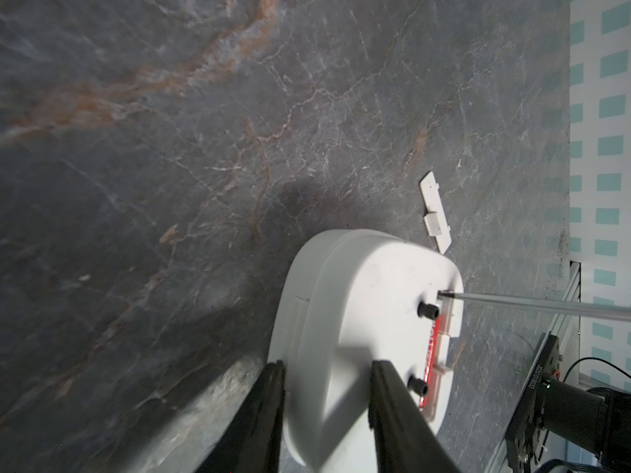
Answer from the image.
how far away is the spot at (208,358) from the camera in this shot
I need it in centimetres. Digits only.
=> 9.9
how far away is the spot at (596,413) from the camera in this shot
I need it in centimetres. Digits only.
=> 31.4
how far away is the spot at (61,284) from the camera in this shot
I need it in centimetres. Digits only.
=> 7.4
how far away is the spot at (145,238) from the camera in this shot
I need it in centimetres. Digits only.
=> 8.4
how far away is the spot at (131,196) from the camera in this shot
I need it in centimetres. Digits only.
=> 8.1
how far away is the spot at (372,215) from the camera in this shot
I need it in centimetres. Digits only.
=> 14.6
